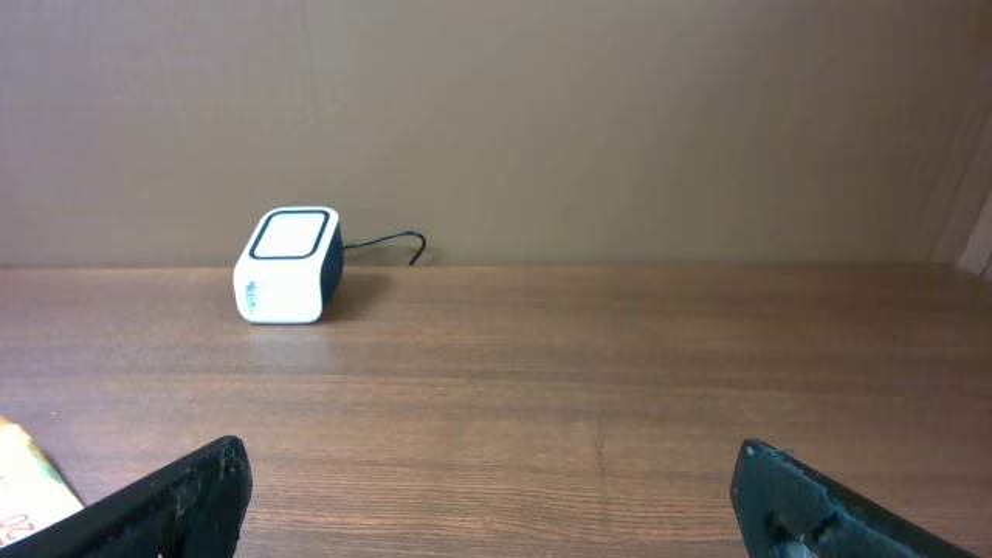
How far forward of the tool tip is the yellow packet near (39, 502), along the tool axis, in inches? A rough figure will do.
6 inches

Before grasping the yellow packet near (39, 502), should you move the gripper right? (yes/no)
No

